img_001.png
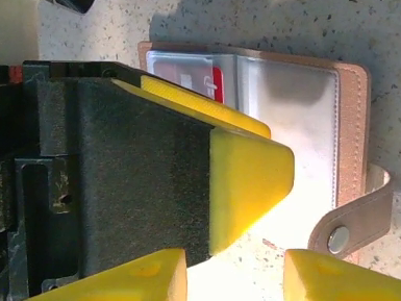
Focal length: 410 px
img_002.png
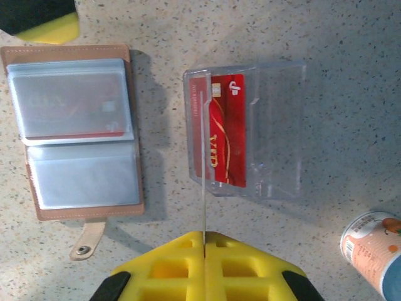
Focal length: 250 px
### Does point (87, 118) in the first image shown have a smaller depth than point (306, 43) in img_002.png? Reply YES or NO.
YES

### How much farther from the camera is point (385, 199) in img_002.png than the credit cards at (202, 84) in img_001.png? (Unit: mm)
58

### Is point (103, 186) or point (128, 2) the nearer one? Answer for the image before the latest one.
point (103, 186)

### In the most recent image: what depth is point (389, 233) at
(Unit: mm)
239

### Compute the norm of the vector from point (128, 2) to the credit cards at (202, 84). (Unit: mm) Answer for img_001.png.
90

